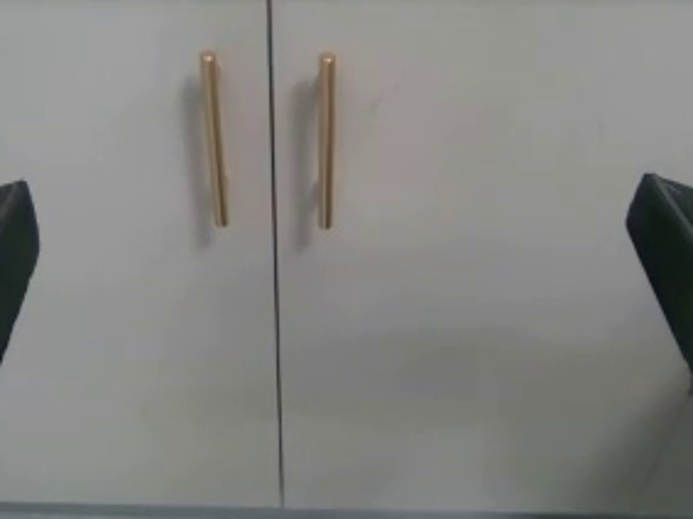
1. Give me the range from the camera to the point at (1, 62).
approximately 0.483 m
2. Give me the range from the camera to the point at (189, 343).
approximately 0.672 m
3. Give me the range from the camera to the point at (473, 417).
approximately 0.753 m
4. Give me the range from the camera to the point at (410, 385).
approximately 0.717 m
5. Give me the range from the camera to the point at (549, 23).
approximately 0.483 m
